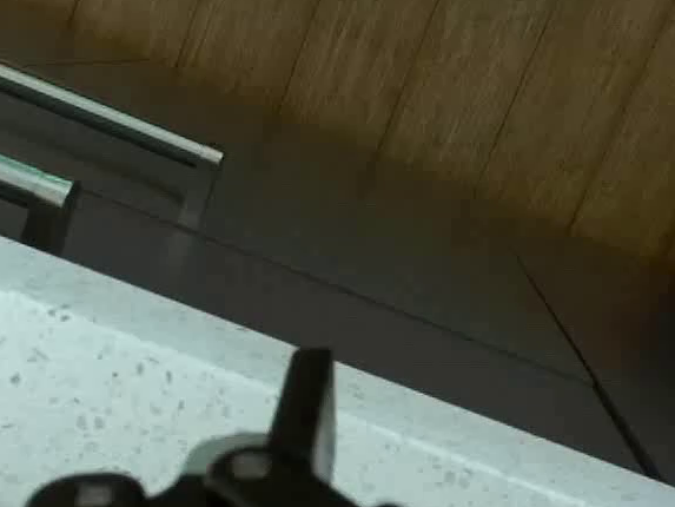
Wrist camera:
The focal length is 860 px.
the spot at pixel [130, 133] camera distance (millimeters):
451
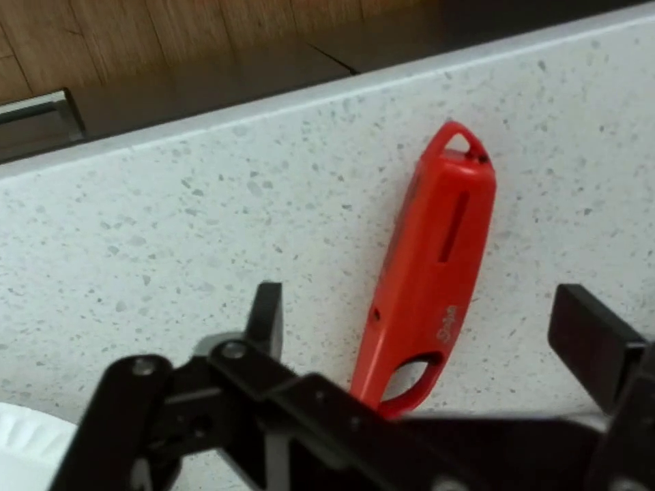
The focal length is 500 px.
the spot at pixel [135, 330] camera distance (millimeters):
223
